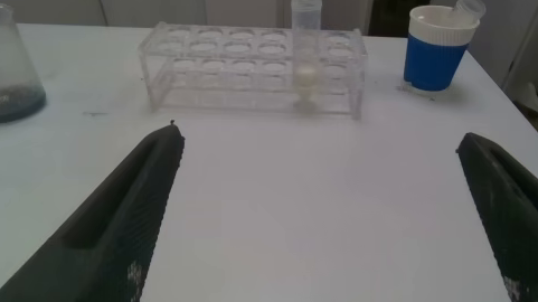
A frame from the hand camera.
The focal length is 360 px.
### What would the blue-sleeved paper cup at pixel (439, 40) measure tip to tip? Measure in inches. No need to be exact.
4

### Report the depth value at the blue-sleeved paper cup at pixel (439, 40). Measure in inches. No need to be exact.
16

